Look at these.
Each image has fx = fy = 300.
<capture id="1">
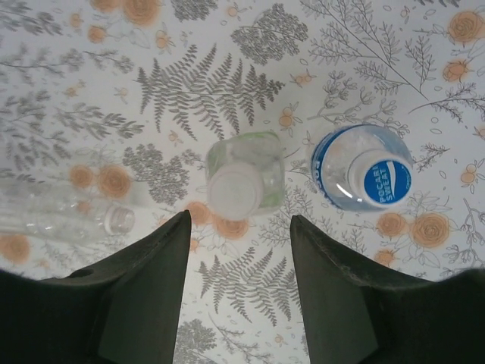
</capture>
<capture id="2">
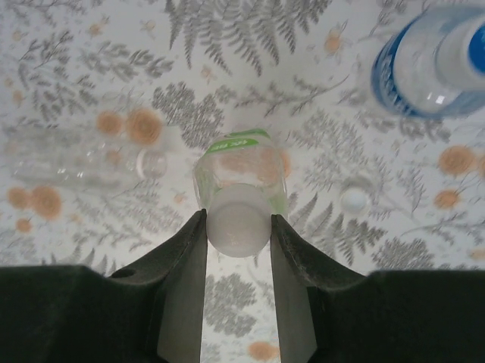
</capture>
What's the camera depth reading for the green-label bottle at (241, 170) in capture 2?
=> About 18.6 cm from the camera.
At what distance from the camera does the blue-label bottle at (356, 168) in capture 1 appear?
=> The blue-label bottle at (356, 168) in capture 1 sits about 17.2 cm away.
